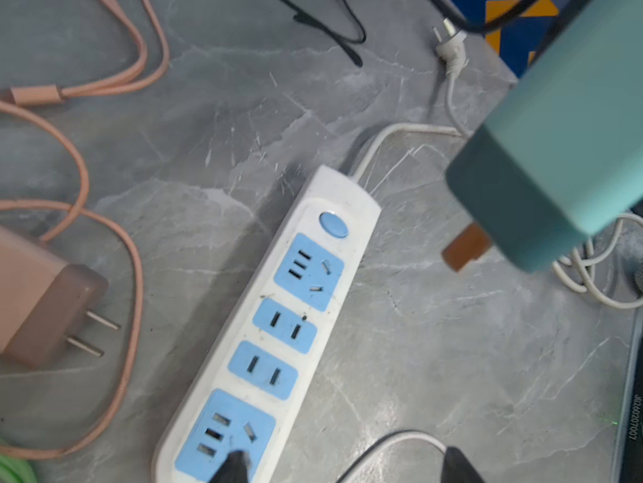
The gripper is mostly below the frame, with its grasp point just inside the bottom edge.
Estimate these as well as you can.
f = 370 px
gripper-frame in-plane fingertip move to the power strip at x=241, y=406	5.1 centimeters to the left / 4.9 centimeters down
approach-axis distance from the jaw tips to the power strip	6.4 centimeters
